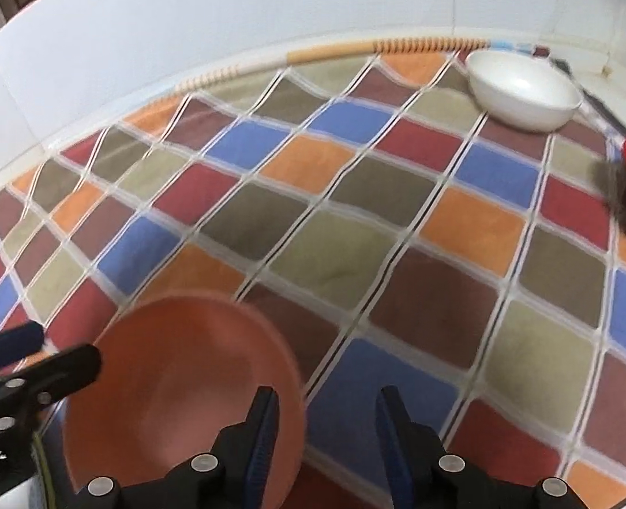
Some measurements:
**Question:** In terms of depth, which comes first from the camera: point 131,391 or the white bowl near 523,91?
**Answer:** Point 131,391

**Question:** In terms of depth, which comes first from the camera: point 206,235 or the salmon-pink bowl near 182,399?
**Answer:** The salmon-pink bowl near 182,399

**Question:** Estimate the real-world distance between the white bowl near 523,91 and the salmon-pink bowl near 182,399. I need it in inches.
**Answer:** 16.5in

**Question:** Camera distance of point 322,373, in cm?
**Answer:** 18.3cm

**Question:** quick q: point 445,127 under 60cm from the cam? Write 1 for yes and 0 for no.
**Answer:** 1

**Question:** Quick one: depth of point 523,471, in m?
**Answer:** 0.130m

